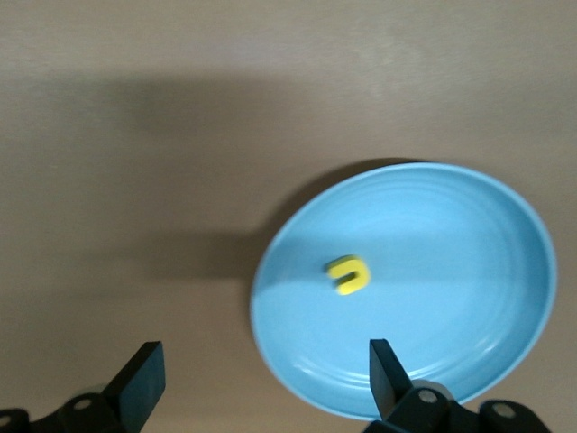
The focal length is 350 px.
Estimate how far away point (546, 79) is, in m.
0.203
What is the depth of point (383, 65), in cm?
19.9
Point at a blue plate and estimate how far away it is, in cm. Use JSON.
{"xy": [455, 252], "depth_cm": 23.6}
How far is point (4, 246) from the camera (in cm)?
23.3
